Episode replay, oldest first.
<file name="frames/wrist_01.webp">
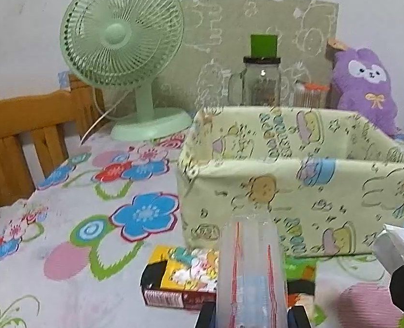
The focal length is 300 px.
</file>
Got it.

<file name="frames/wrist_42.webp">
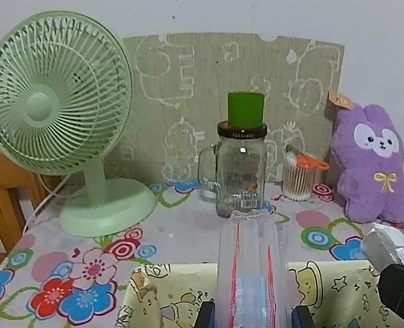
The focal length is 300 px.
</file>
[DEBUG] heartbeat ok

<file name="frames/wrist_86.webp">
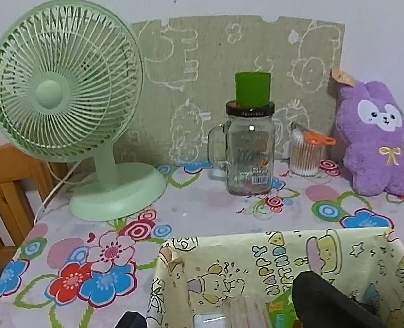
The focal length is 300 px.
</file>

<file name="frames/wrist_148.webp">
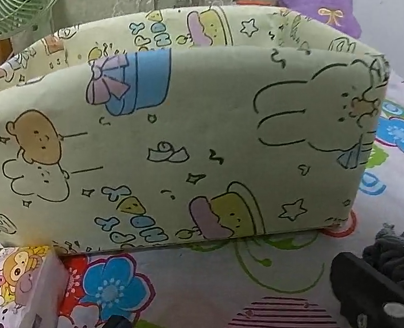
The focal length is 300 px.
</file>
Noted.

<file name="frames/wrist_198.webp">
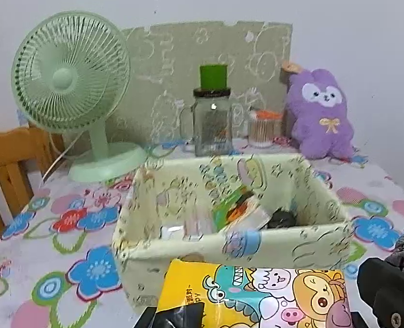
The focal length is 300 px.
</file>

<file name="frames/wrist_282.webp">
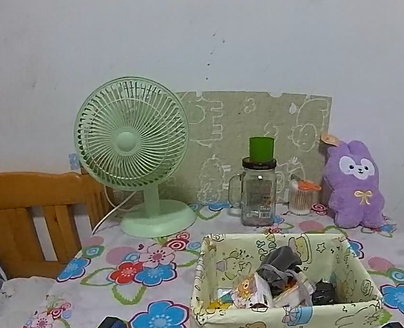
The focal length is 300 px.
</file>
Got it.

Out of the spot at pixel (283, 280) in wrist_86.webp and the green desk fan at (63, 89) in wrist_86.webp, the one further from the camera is the green desk fan at (63, 89) in wrist_86.webp.
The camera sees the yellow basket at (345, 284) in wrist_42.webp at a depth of 204mm.
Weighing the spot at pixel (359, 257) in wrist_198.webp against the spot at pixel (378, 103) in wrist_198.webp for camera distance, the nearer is the spot at pixel (359, 257) in wrist_198.webp.
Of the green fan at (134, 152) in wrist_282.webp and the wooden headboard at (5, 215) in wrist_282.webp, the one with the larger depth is the wooden headboard.
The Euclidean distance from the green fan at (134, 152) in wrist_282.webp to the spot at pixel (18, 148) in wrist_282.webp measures 511mm.
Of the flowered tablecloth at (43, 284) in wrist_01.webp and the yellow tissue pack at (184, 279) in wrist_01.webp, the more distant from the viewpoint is the flowered tablecloth.
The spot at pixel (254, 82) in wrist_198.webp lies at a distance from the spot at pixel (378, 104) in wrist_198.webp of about 337mm.
